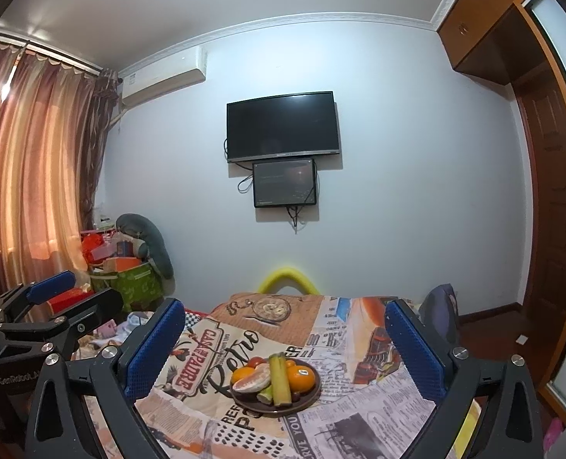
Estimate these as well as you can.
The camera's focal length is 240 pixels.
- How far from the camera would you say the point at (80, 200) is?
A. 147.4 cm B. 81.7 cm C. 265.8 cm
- A
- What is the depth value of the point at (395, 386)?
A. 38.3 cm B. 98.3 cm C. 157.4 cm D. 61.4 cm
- A
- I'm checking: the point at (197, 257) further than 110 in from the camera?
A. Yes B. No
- B
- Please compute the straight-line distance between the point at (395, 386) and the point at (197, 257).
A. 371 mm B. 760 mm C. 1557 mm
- C
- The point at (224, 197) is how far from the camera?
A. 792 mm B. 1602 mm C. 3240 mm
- B
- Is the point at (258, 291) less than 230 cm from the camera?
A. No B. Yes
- B
